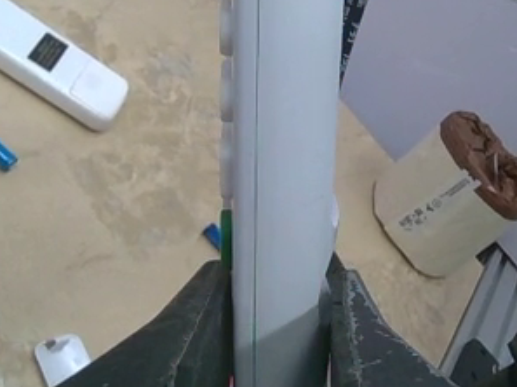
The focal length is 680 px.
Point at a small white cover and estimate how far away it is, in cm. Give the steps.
Position in the image: (61, 358)
Edge pixels: (39, 368), (84, 346)
Size in pixels = √((84 − 39)² + (368 − 346)²) = 50 px
Real size ≈ 2.6 cm
Depth = focal length × real size ÷ size in pixels = 680 × 2.6 ÷ 50 = 35.4 cm
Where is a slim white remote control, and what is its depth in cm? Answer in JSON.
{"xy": [282, 81], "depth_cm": 10.5}
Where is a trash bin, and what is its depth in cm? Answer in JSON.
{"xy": [456, 192], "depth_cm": 60.0}
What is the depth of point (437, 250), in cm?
63.4
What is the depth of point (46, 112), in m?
0.449
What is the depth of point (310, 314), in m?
0.122
